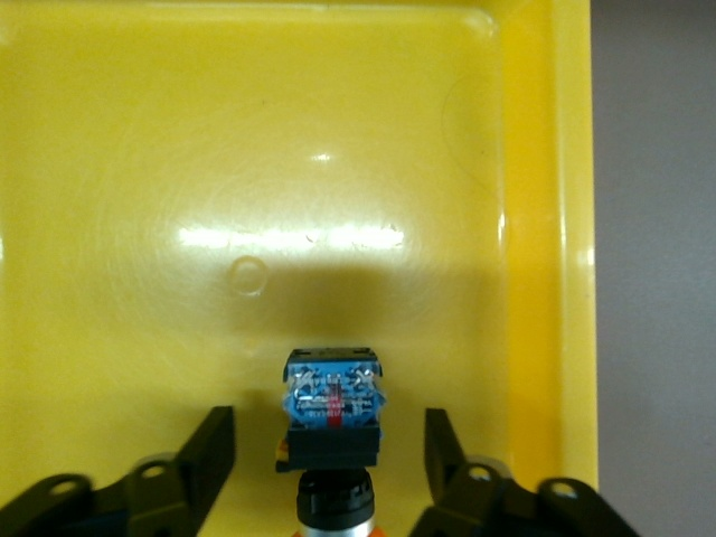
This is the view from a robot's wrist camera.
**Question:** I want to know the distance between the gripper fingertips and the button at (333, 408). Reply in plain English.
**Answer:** The button at (333, 408) lies roughly 0.6 inches from the fingertips.

